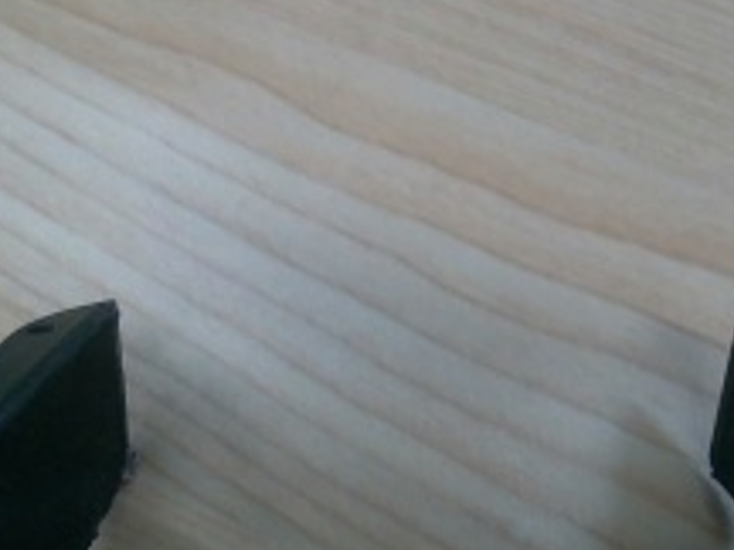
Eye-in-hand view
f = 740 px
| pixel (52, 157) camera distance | 12.7 centimetres. |
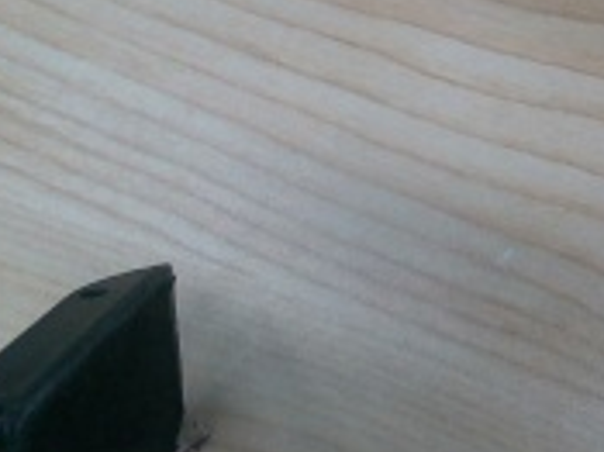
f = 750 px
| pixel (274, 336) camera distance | 10.8 centimetres. |
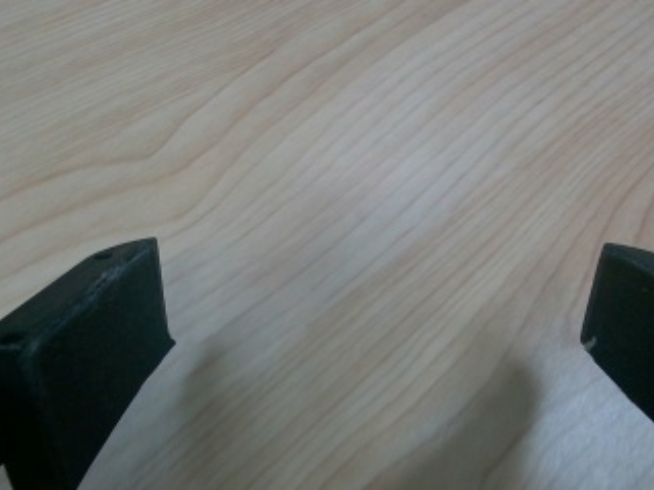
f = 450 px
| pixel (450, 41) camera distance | 16.3 centimetres. |
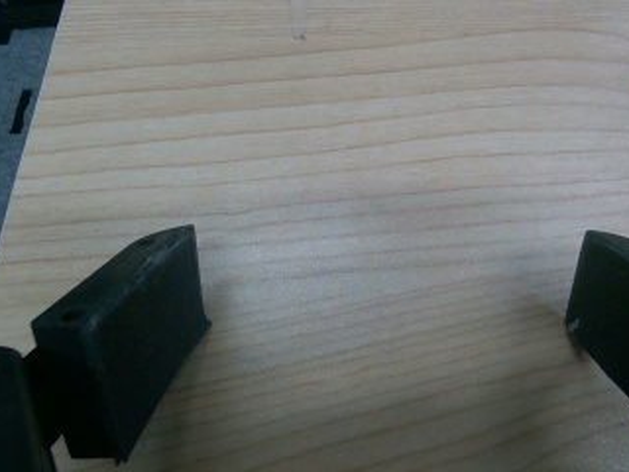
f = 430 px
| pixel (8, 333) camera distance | 10.6 centimetres. |
